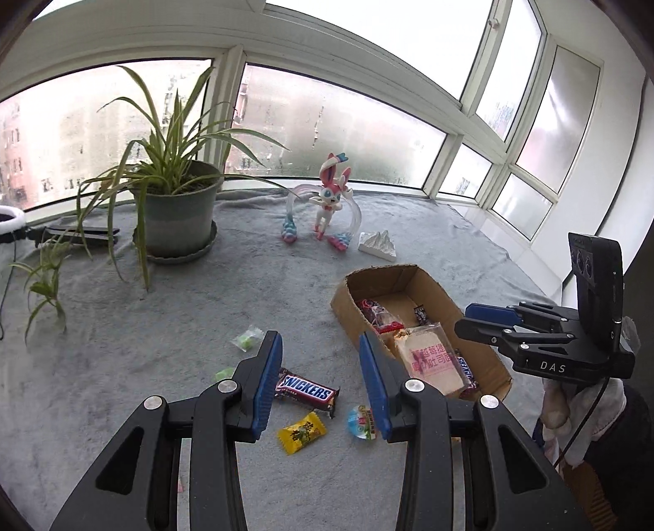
[INFO] the spot at (202, 225) range from camera: 349 millimetres.
[INFO] the spot at (441, 139) to the spot at (262, 468) dist: 1143 millimetres.
[INFO] depth to the spot at (262, 468): 179 millimetres.
[INFO] excess range of the spot at (154, 249) relative to the spot at (183, 352): 77 millimetres.
[INFO] relative depth the spot at (240, 125) wrt the spot at (218, 253): 97 millimetres.
[INFO] sensor-to-spot at (441, 139) distance: 890 millimetres.
